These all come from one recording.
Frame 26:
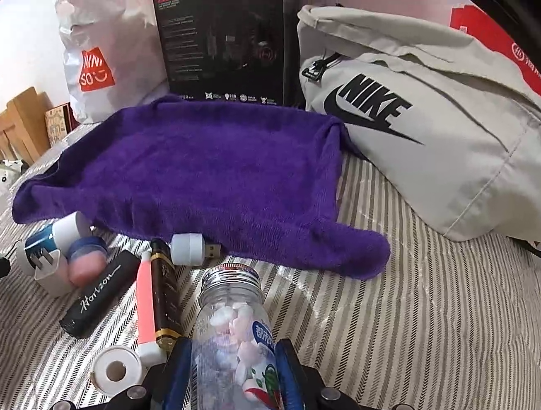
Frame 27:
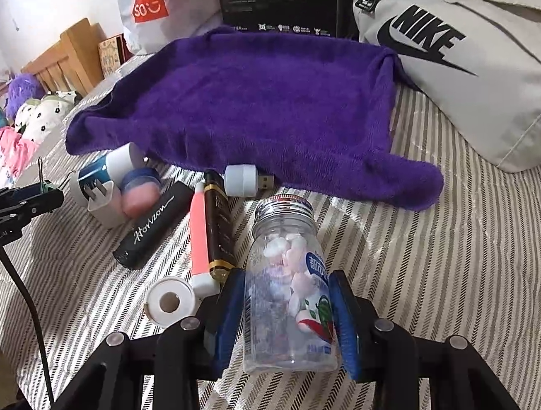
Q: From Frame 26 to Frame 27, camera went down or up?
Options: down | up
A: down
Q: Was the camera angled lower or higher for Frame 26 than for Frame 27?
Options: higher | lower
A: higher
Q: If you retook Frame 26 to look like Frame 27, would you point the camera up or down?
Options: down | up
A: down
